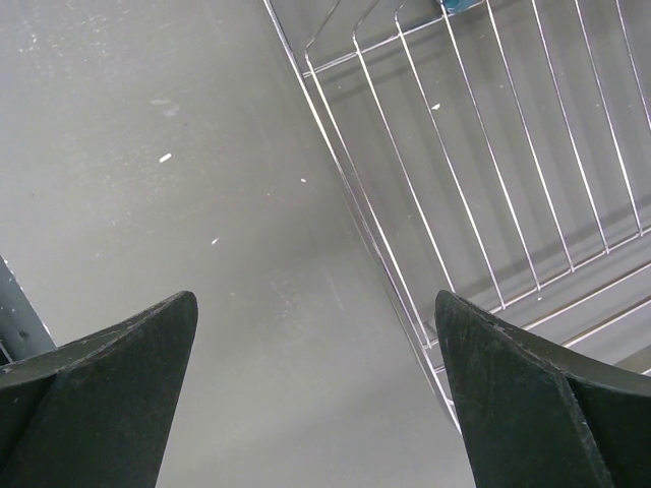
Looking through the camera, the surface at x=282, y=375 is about 28.5 centimetres away.
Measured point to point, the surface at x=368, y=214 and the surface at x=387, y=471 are 20.1 centimetres apart.
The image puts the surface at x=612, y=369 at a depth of 8.1 centimetres.
